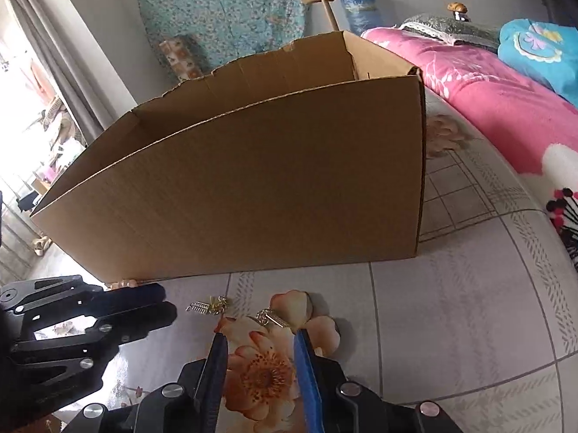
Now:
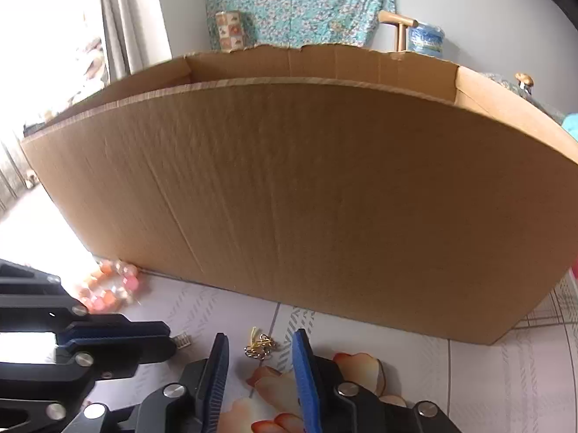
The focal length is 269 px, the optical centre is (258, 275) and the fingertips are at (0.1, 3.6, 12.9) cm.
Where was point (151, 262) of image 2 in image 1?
[143, 273]
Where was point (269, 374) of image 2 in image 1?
[227, 322]
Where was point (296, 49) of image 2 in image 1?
[211, 75]
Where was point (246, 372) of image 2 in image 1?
[213, 326]
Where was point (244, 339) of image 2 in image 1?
[209, 304]
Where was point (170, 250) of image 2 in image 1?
[148, 260]
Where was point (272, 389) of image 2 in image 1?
[230, 331]
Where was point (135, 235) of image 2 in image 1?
[127, 256]
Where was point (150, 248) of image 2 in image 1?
[138, 263]
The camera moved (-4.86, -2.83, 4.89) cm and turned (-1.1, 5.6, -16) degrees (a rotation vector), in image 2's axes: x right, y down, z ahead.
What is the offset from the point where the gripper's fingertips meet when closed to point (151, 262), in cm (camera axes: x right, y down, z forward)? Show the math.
Match in image 1: (143, 273)
Lens distortion: too large to triangulate
Depth by eye ~ 15.9 cm
Right of the camera ~ -6.7 cm
Down from the camera ~ -0.8 cm
Offset = (right, down, depth) - fingertips = (-6.7, -0.8, 15.9) - (0.1, 3.6, 12.9) = (-6.8, -4.4, 3.0) cm
Would closing now pinch that exact spot? no
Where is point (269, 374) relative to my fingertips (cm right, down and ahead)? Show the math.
Match in image 1: (227, 322)
Lens distortion: small
Without the rotation = (227, 322) rotated by (1.1, -5.6, 16) degrees = (189, 303)
Parallax in x = 189 - 269 = -80 px
Pixels from centre = 189 - 258 = -69 px
Depth = (focal length * move right - pixels from centre * move ahead) / parallax = (269 * (-4.86) - (-69) * 4.89) / (-80) = (-1307.34 - (-337.41)) / (-80) = -969.93 / (-80) = 12.1 cm
Right of the camera ~ 0.5 cm
Down from the camera ~ 4.7 cm
Offset = (right, down, depth) - fingertips = (0.5, 4.7, 12.1) - (0.1, 3.6, 12.9) = (0.4, 1.1, -0.8) cm
Would closing now pinch that exact spot? yes
